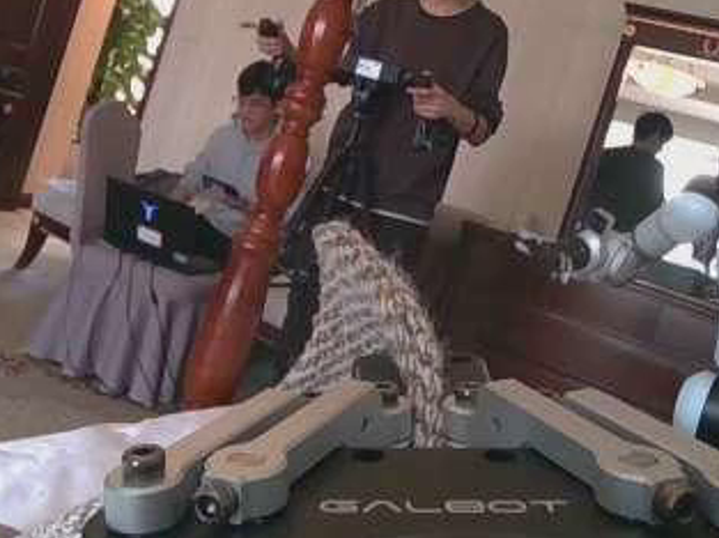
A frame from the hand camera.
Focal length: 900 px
As for the spot at pixel <42, 417> and the spot at pixel <79, 93>, the farther away is the spot at pixel <79, 93>.
Looking at the spot at pixel <515, 134> and the spot at pixel <568, 378>, the camera sits closer to the spot at pixel <568, 378>.
The distance from the camera to the spot at pixel <561, 375> comes out to 3.23 meters.
The estimated depth of the spot at pixel <118, 129> from the camera is 3.18 meters.
Relative to the camera, the spot at pixel <444, 293> sits at a depth of 3.45 meters.
